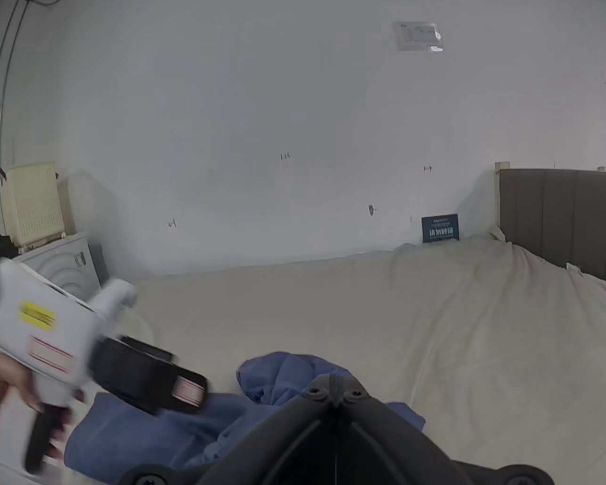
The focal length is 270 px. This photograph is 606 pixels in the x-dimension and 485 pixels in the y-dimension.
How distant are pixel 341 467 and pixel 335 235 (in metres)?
1.128

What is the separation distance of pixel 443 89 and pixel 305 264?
0.999 metres

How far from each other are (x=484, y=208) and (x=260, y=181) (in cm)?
104.3

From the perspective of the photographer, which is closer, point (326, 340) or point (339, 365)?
point (339, 365)

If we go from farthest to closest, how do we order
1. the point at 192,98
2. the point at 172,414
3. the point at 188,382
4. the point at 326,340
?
the point at 192,98 > the point at 326,340 > the point at 172,414 > the point at 188,382

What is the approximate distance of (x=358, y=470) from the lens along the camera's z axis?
0.065 meters

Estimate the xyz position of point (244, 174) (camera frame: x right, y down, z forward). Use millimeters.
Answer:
(-272, -311, 1195)

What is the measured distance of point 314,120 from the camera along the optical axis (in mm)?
1094

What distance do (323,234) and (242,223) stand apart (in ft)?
1.260

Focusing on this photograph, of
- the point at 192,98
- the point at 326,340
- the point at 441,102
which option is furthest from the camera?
the point at 192,98

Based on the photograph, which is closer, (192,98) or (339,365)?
(339,365)

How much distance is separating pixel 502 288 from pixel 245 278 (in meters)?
0.879

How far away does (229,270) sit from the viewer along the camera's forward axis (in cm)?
118.4

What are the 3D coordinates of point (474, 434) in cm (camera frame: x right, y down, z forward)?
(21.1, 24.3, 23.2)

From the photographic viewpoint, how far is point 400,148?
1.064m

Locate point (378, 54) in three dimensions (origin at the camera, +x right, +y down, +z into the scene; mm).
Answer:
(306, -848, 979)

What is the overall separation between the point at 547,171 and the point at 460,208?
0.485 meters

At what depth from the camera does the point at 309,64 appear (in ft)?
3.408

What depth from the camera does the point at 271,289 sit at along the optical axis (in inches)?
34.63

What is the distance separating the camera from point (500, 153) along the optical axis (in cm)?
97.8

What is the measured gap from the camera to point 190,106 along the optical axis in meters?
1.161

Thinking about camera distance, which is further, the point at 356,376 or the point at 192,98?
the point at 192,98

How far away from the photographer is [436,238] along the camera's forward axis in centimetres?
112.0
